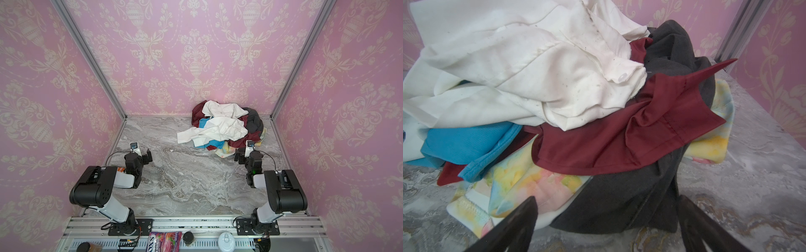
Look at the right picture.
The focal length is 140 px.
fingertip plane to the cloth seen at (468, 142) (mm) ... 71
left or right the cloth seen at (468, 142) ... left
